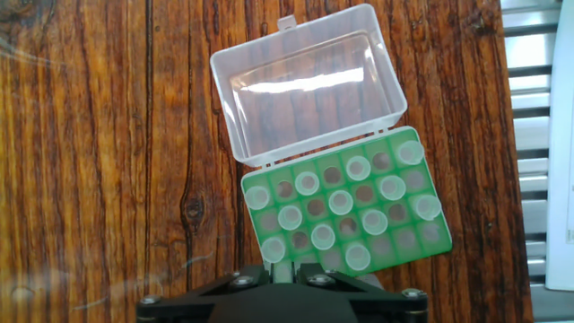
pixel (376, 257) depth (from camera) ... 261 mm.
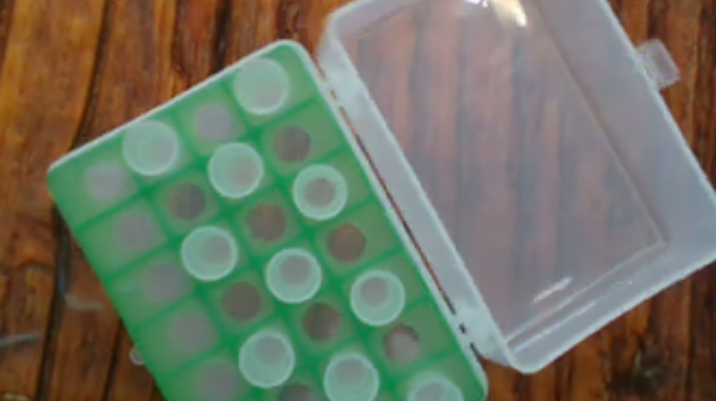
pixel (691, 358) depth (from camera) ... 425 mm.
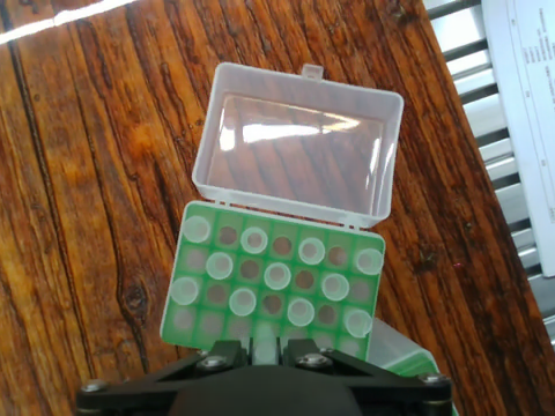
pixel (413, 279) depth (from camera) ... 448 mm.
